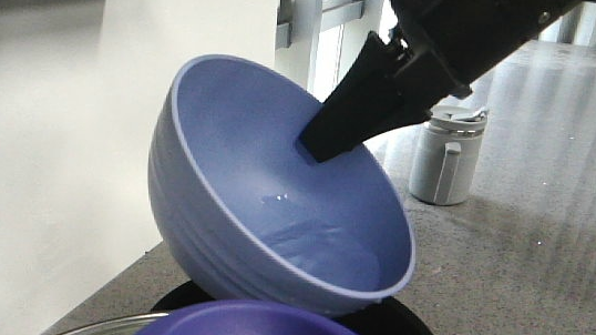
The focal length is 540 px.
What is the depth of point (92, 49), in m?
0.472
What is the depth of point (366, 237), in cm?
31.2
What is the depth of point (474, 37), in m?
0.270
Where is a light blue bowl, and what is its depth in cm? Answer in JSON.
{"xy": [260, 222], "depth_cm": 31.5}
